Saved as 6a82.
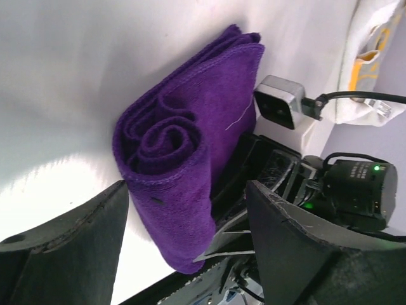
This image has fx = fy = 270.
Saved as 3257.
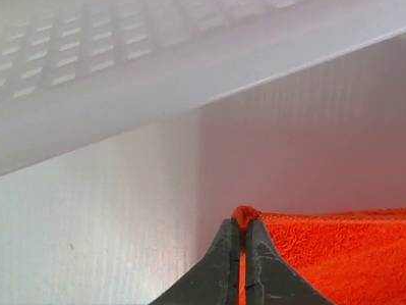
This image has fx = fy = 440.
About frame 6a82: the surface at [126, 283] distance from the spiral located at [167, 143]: 0.156 m
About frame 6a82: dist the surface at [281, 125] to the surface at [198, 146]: 0.143 m
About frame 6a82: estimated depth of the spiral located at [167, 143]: 0.162 m
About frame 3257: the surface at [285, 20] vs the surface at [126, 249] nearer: the surface at [285, 20]
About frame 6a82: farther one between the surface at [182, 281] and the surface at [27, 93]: the surface at [182, 281]
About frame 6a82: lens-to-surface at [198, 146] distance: 0.159 m
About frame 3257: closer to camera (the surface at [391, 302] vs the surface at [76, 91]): the surface at [76, 91]
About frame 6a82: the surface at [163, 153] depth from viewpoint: 0.158 m
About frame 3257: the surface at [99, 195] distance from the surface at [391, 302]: 0.160 m
